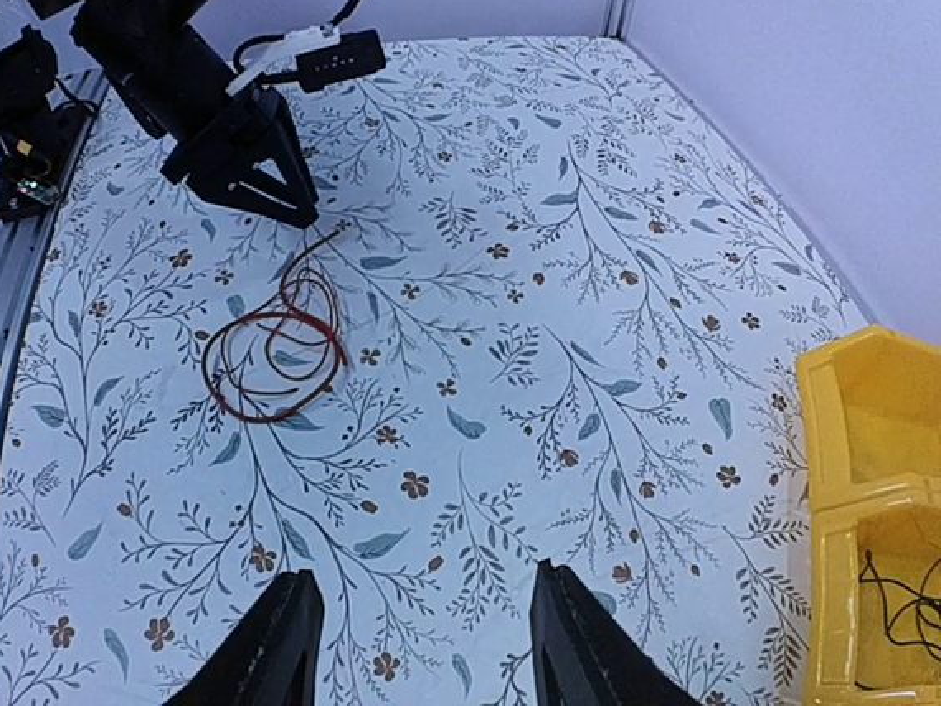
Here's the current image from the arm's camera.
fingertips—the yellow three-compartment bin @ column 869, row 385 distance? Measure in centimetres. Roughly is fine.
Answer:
40 cm from the fingertips.
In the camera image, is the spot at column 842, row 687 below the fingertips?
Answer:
Yes.
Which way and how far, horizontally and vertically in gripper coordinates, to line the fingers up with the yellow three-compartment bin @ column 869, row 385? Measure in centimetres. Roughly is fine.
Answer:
Move the gripper 33 cm to the right and 10 cm down.
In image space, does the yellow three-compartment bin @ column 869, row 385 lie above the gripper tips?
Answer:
Yes.
